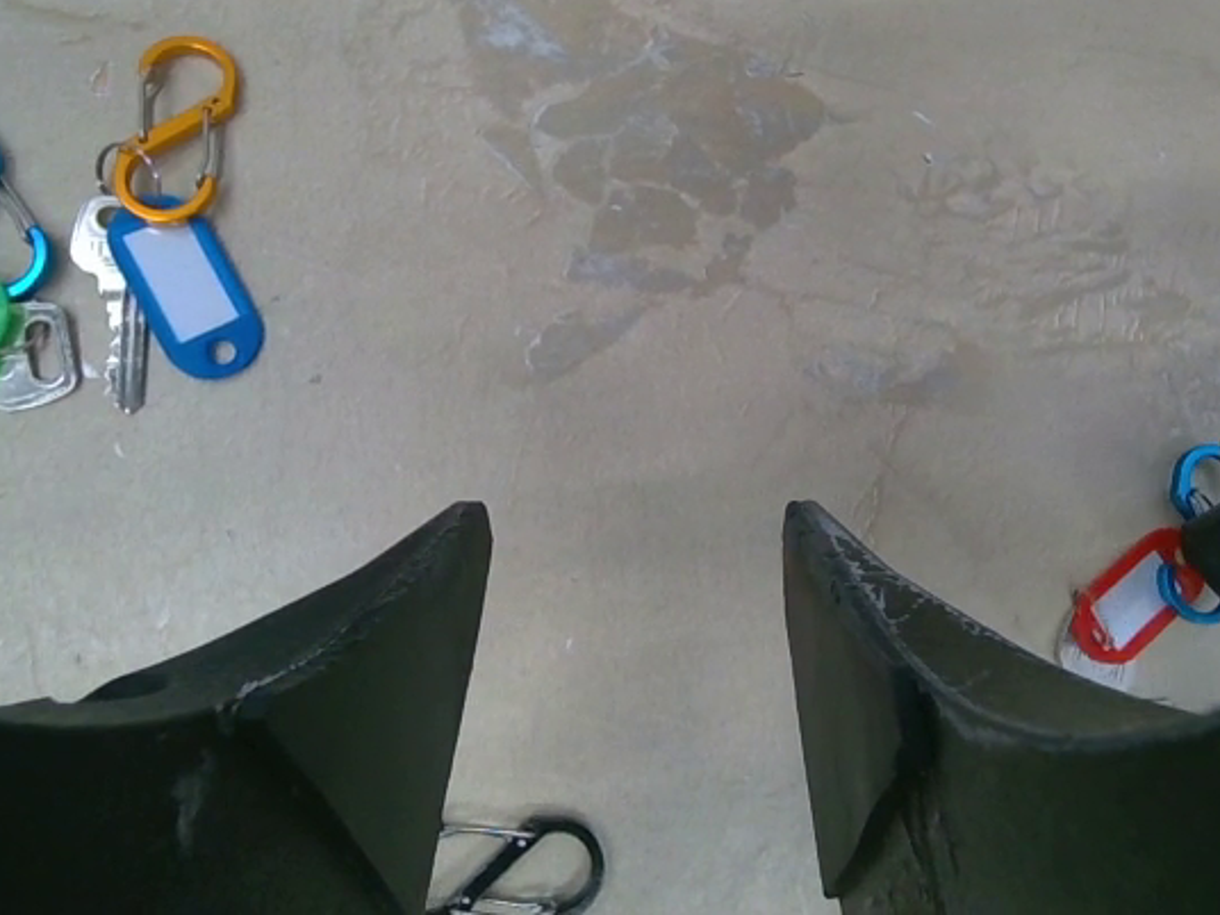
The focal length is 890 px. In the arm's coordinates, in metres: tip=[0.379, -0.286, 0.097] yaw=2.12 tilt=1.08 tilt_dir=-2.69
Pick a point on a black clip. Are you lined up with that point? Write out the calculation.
Black clip: pixel (572, 829)
Going straight down, the gripper lands at: (590, 547)
Gap right in the picture ≈ -0.003 m
Gap up in the picture ≈ -0.065 m
Picture right, in the arm's axes = (cos(yaw), sin(yaw)) = (cos(2.12), sin(2.12)) = (-0.522, 0.853)
Picture up, in the arm's axes = (-sin(yaw), cos(yaw)) = (-0.853, -0.522)
Move = gap right * picture right + gap up * picture up = -0.003 * (-0.522, 0.853) + (-0.065) * (-0.853, -0.522) = (0.057, 0.031) m
Target = tip + move = (0.379, -0.286) + (0.057, 0.031) = (0.436, -0.255) m
Distance to move = sqrt(0.057^2 + 0.031^2) = 0.065 m
Lined up (within 0.02 m)? 0.065 >= 0.02, so no
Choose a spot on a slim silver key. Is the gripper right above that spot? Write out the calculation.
Slim silver key: pixel (92, 256)
Going straight down, the gripper lands at: (590, 547)
Gap right in the picture ≈ -0.123 m
Gap up in the picture ≈ 0.068 m
Picture right, in the arm's axes = (cos(yaw), sin(yaw)) = (cos(2.12), sin(2.12)) = (-0.522, 0.853)
Picture up, in the arm's axes = (-sin(yaw), cos(yaw)) = (-0.853, -0.522)
Move = gap right * picture right + gap up * picture up = -0.123 * (-0.522, 0.853) + 0.068 * (-0.853, -0.522) = (0.006, -0.140) m
Target = tip + move = (0.379, -0.286) + (0.006, -0.140) = (0.385, -0.426) m
Distance to move = sqrt(0.006^2 + (-0.140)^2) = 0.140 m
Lined up (within 0.02 m)? 0.140 >= 0.02, so no
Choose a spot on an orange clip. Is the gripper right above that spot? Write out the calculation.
Orange clip: pixel (199, 119)
Going straight down, the gripper lands at: (590, 547)
Gap right in the picture ≈ -0.101 m
Gap up in the picture ≈ 0.104 m
Picture right, in the arm's axes = (cos(yaw), sin(yaw)) = (cos(2.12), sin(2.12)) = (-0.522, 0.853)
Picture up, in the arm's axes = (-sin(yaw), cos(yaw)) = (-0.853, -0.522)
Move = gap right * picture right + gap up * picture up = -0.101 * (-0.522, 0.853) + 0.104 * (-0.853, -0.522) = (-0.036, -0.140) m
Target = tip + move = (0.379, -0.286) + (-0.036, -0.140) = (0.343, -0.426) m
Distance to move = sqrt((-0.036)^2 + (-0.140)^2) = 0.145 m
Lined up (within 0.02 m)? 0.145 >= 0.02, so no
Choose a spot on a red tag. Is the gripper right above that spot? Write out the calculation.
Red tag: pixel (1118, 617)
Going straight down, the gripper lands at: (590, 547)
Gap right in the picture ≈ 0.148 m
Gap up in the picture ≈ -0.019 m
Picture right, in the arm's axes = (cos(yaw), sin(yaw)) = (cos(2.12), sin(2.12)) = (-0.522, 0.853)
Picture up, in the arm's axes = (-sin(yaw), cos(yaw)) = (-0.853, -0.522)
Move = gap right * picture right + gap up * picture up = 0.148 * (-0.522, 0.853) + (-0.019) * (-0.853, -0.522) = (-0.061, 0.136) m
Target = tip + move = (0.379, -0.286) + (-0.061, 0.136) = (0.318, -0.150) m
Distance to move = sqrt((-0.061)^2 + 0.136^2) = 0.149 m
Lined up (within 0.02 m)? 0.149 >= 0.02, so no
